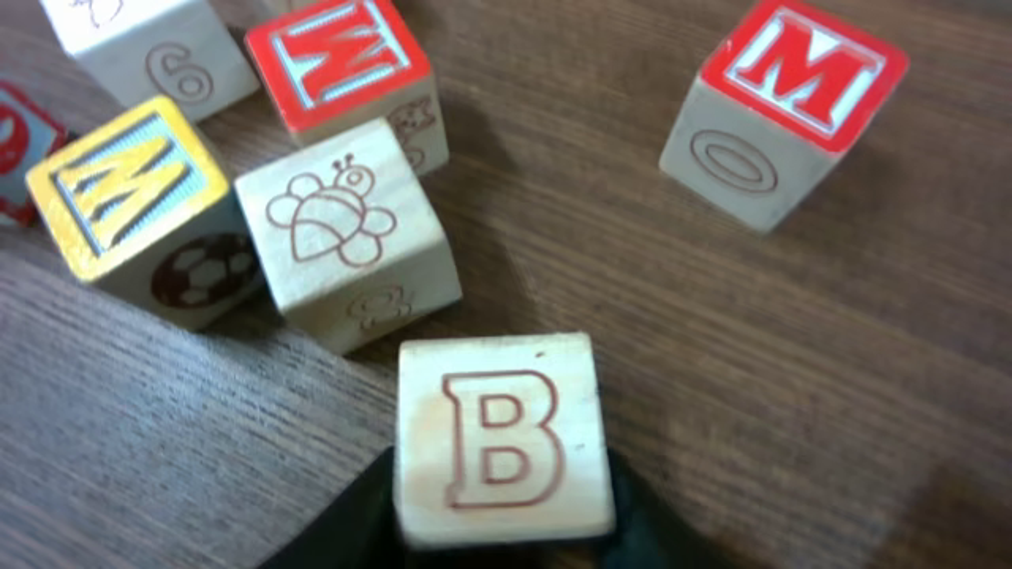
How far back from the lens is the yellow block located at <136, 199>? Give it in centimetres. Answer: ~9.0 centimetres
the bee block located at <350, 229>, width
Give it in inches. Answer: ~1.2 inches
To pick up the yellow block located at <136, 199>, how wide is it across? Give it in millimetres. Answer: ~30 millimetres
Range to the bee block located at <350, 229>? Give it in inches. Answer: ~3.5 inches
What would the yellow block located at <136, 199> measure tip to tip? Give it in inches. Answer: ~1.7 inches
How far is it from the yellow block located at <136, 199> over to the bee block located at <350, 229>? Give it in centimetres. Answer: ~4.0 centimetres
